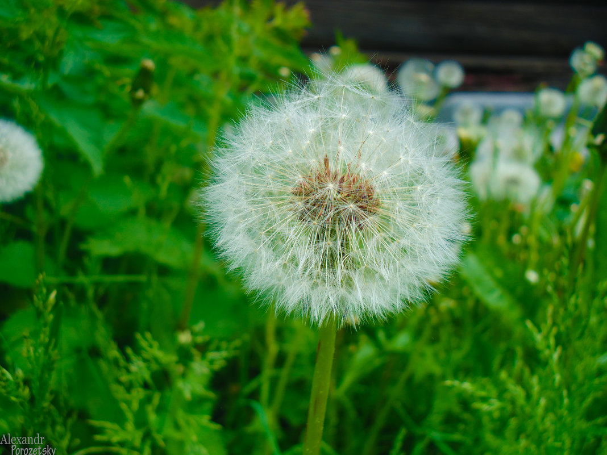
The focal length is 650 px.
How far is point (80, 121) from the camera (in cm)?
20.0
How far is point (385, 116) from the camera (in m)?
0.181
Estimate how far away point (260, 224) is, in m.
0.172
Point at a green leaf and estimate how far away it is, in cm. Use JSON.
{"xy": [144, 242], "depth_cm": 22.1}
